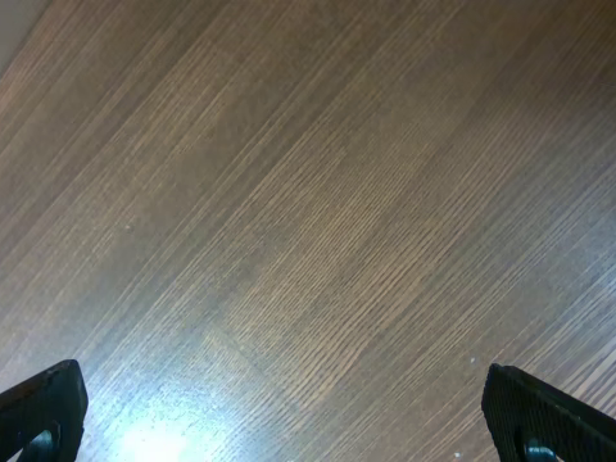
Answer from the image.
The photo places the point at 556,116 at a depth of 29 centimeters.
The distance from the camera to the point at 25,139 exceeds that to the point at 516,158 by 6 centimeters.
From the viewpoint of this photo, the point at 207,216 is 32 centimeters away.
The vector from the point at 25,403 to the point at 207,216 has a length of 26 centimeters.
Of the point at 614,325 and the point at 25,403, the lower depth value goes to the point at 25,403.
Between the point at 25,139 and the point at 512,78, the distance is 39 centimeters.
